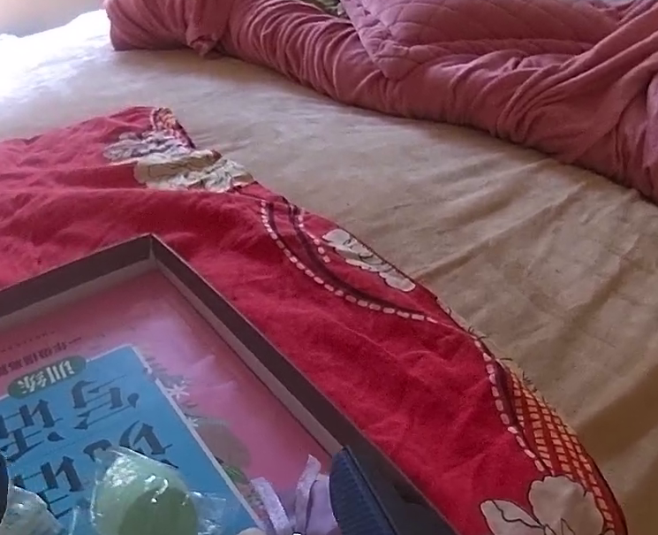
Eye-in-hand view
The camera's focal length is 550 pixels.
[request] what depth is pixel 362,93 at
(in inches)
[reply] 26.8 inches
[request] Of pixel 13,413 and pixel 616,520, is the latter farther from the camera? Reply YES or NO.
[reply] NO
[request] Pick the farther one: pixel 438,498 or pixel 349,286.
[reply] pixel 349,286
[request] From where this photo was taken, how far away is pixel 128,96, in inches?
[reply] 30.4 inches
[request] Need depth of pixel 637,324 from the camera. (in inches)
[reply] 13.6 inches
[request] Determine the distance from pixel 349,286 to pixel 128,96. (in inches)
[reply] 23.3 inches
